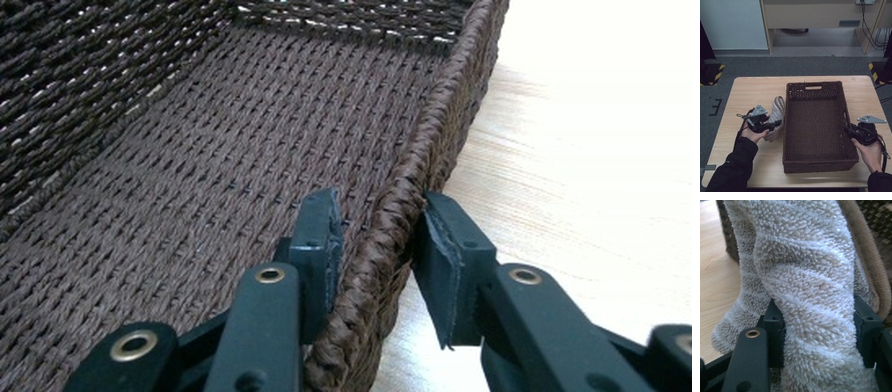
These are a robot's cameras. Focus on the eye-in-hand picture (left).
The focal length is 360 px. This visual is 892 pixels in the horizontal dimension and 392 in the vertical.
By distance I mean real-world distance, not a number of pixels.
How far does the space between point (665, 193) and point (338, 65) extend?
0.228 metres

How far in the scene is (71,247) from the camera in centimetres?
21.6

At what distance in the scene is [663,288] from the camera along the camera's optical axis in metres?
0.177

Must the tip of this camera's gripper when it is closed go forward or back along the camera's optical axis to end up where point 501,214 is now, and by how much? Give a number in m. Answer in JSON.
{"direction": "forward", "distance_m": 0.098}

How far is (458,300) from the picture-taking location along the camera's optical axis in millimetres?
75

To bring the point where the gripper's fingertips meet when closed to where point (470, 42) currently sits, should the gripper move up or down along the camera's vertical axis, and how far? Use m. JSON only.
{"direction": "up", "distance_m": 0.071}

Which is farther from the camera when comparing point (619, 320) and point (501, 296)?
point (619, 320)

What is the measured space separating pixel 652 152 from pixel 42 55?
0.389m

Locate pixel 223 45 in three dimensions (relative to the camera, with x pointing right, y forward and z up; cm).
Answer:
(-11.0, 31.7, 13.5)

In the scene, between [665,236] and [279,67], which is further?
[279,67]

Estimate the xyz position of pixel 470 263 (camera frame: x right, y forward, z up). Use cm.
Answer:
(2.6, 7.3, -1.4)

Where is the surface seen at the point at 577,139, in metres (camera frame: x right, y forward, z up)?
(0.154, 0.235, 0.037)

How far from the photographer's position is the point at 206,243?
0.670 ft

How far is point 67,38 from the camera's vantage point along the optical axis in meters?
0.231

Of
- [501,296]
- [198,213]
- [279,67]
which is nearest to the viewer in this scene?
[501,296]

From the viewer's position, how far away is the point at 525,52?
28.9 centimetres

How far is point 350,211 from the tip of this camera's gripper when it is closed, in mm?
92

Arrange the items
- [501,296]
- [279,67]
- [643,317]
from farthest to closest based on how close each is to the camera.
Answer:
[279,67]
[643,317]
[501,296]

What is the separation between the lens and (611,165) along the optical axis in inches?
8.68

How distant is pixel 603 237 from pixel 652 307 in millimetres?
40

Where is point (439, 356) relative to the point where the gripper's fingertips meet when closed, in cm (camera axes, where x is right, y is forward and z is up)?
(3.7, 5.9, -7.2)

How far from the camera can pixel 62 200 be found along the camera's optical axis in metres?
0.241

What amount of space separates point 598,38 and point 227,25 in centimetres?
32.5

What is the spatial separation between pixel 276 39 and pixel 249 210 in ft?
0.571

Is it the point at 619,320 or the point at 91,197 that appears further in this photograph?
the point at 91,197

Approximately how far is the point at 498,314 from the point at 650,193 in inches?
8.21

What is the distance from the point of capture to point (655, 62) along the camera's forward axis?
266mm
